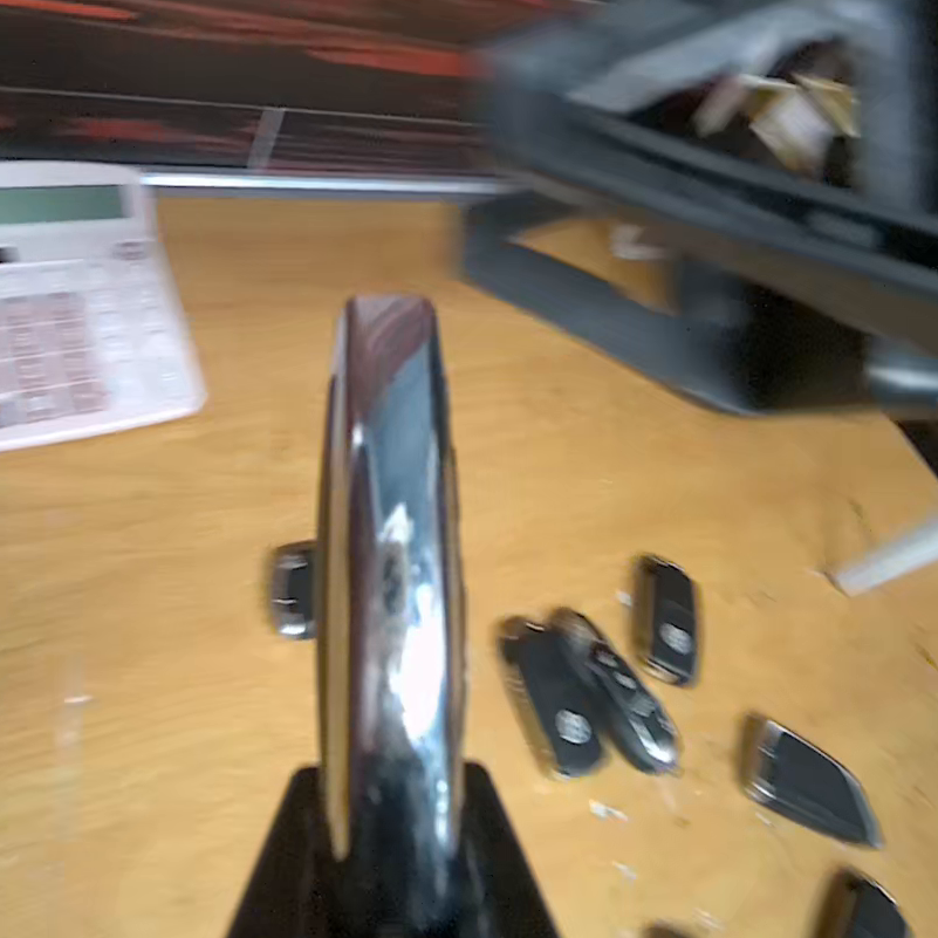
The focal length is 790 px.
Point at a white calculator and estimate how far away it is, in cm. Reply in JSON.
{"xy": [53, 308], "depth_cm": 40.4}
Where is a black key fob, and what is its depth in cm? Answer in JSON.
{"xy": [662, 587], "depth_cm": 44.4}
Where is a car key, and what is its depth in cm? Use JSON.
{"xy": [630, 713], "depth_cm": 38.4}
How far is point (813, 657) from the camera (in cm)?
47.9
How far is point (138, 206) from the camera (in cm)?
45.1
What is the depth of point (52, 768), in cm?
30.6
